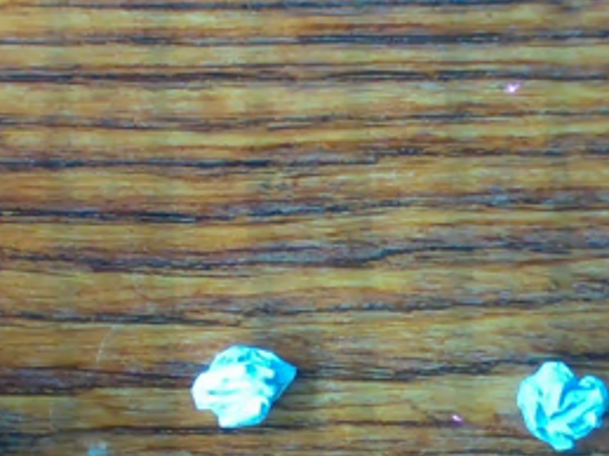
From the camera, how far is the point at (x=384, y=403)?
42.7 centimetres.
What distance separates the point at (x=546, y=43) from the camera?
The camera is 44.4 centimetres from the point at (x=546, y=43).
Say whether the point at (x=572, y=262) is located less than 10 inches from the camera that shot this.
no
